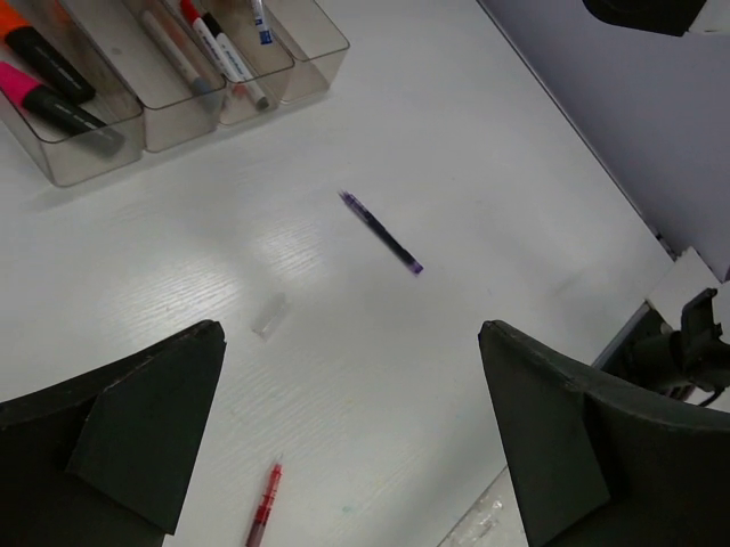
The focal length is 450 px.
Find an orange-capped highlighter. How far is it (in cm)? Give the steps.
Position in the image: (24, 37)
Endpoints: (30, 65), (50, 44)
Apparent size = sqrt((50 - 30)**2 + (65 - 44)**2) = 29 px
Physical size ~ 2.5 cm
Depth = focal length * physical size / apparent size = 450 * 2.5 / 29 = 38.8 cm
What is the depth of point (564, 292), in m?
0.558
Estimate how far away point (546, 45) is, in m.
0.750
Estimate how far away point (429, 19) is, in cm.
66.3
